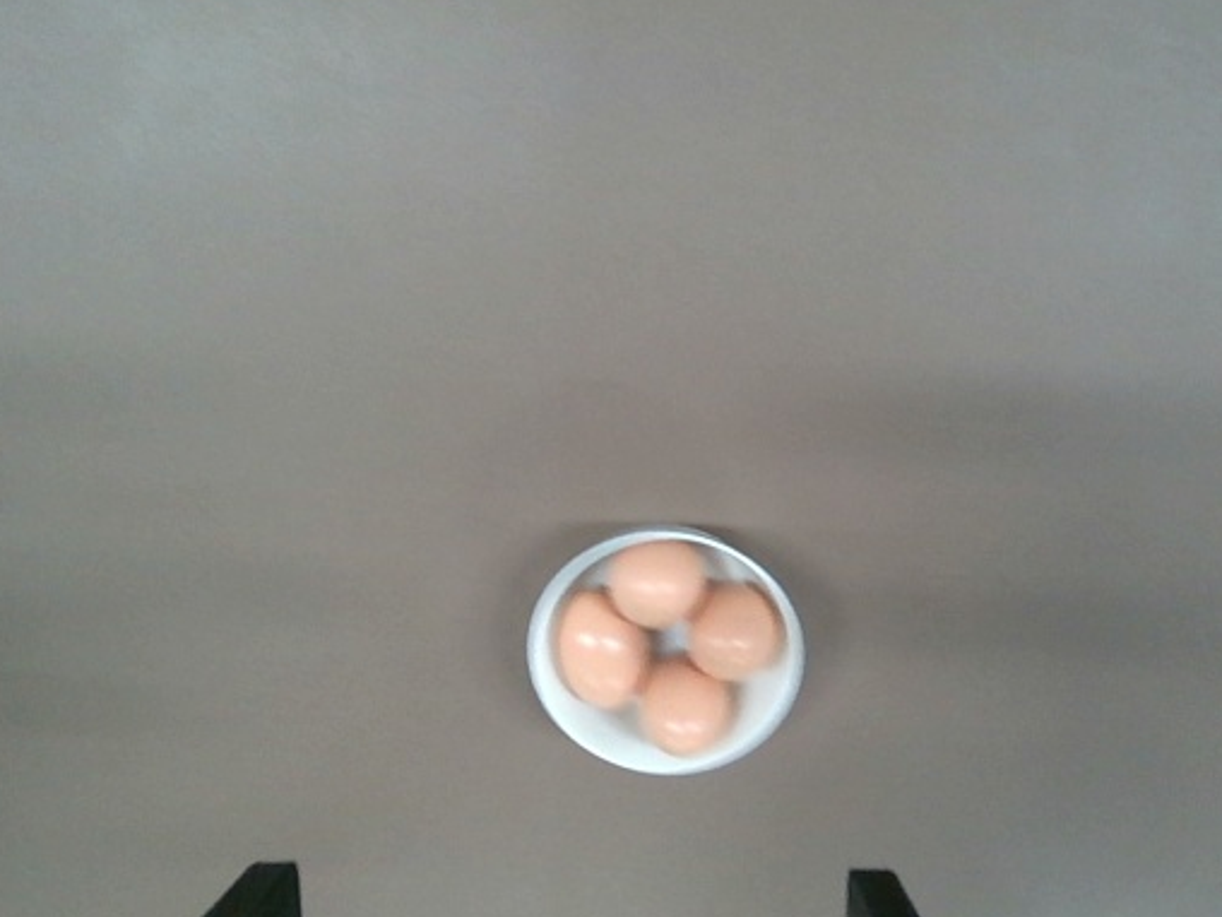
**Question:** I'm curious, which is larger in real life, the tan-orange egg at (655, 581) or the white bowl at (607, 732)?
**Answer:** white bowl

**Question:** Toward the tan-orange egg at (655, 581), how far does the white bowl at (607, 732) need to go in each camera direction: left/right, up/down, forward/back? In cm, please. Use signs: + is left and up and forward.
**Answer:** (-2.2, 7.3, -4.7)

